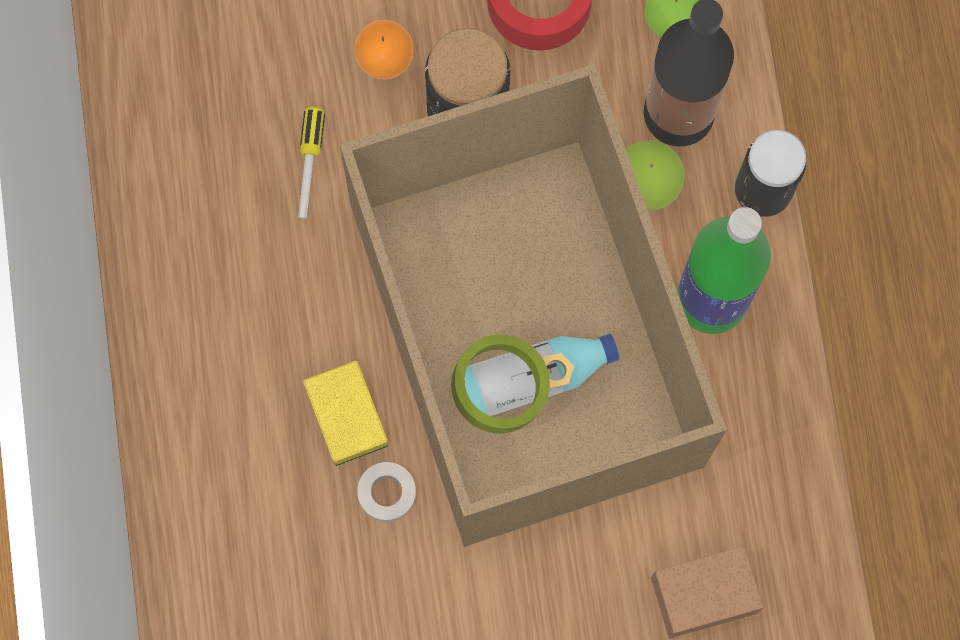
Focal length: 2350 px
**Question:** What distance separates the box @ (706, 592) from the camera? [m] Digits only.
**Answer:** 2.3

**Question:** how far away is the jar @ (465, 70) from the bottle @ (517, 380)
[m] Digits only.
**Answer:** 0.3

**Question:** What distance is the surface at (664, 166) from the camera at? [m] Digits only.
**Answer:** 2.4

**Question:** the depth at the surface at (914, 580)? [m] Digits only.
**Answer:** 3.2

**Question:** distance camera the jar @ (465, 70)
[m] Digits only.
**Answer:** 2.4

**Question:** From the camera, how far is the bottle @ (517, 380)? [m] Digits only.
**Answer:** 2.4

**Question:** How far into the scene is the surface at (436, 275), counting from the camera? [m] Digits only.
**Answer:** 2.5

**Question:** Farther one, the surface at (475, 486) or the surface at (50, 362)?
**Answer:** surface at (475, 486)

